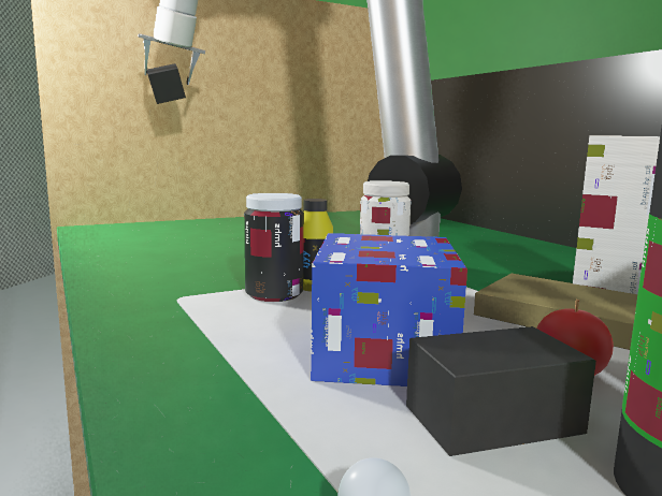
camera depth of the jar at (274,246): 61.0 cm
measured distance the spot at pixel (559,370) to the spot at pixel (320,374): 17.7 cm
distance camera to the spot at pixel (339,222): 122.9 cm
the box at (380,304) depth (from camera): 40.9 cm
farther from lens, the spot at pixel (559,370) or the spot at pixel (320,374): The spot at pixel (320,374)
the spot at pixel (343,483) distance to camera: 26.0 cm
farther item, the spot at pixel (635,204) vs the spot at pixel (342,321): The spot at pixel (635,204)
